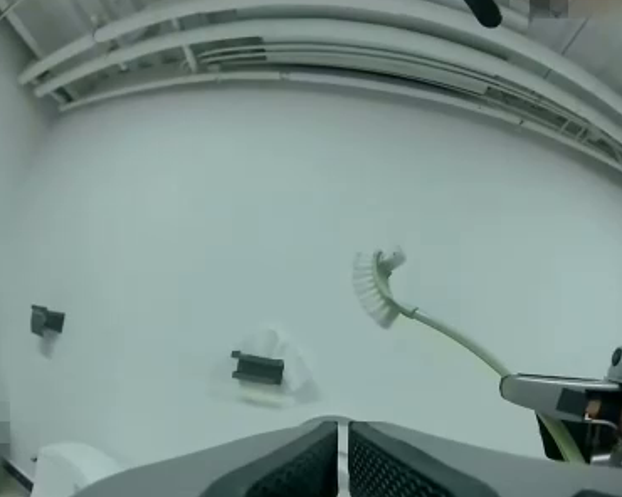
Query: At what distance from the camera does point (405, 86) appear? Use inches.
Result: I'd say 47.1 in.
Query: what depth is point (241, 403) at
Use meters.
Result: Depth: 0.819 m.
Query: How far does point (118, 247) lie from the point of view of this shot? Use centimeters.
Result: Roughly 106.6 cm.
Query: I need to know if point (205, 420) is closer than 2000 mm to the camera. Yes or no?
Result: yes
